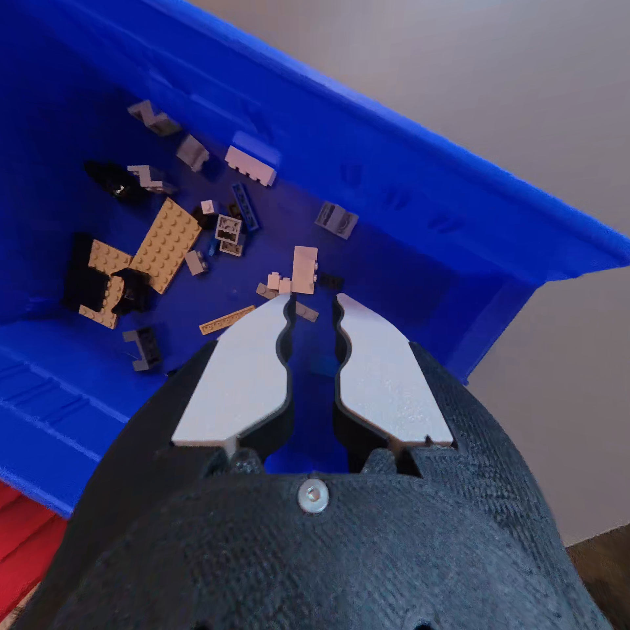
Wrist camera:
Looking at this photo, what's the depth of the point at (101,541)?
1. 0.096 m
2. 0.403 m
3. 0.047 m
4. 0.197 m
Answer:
3. 0.047 m
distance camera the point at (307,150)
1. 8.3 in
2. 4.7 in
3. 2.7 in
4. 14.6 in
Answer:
2. 4.7 in
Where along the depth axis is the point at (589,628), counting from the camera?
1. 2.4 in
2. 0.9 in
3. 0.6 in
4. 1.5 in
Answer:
4. 1.5 in
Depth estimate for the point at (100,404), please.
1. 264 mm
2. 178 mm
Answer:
2. 178 mm
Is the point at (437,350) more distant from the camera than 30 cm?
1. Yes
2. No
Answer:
2. No
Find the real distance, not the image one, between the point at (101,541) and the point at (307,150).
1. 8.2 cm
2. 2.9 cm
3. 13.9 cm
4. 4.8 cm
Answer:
3. 13.9 cm
